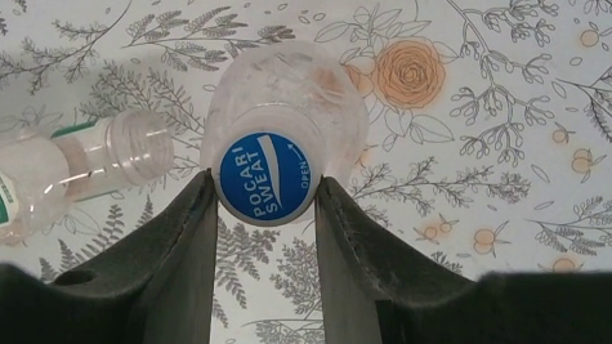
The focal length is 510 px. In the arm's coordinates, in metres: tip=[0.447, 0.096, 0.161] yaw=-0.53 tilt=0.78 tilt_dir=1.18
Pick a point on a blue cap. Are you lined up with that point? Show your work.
Blue cap: at (266, 175)
Spot straight below the gripper: (268, 185)
Offset right in the picture ≈ 0.002 m
Offset up in the picture ≈ 0.007 m
Picture right, in the arm's axes = (cos(yaw), sin(yaw)) = (cos(-0.53), sin(-0.53)) = (0.863, -0.506)
Picture up, in the arm's axes = (-sin(yaw), cos(yaw)) = (0.506, 0.863)
Move = offset right * picture right + offset up * picture up = 0.002 * (0.863, -0.506) + 0.007 * (0.506, 0.863) = (0.005, 0.005) m
Goal = tip + move = (0.447, 0.096) + (0.005, 0.005) = (0.452, 0.101) m
Distance to move = sqrt(0.005^2 + 0.005^2) = 0.007 m
Lined up (within 0.02 m)? 0.007 < 0.02, so yes
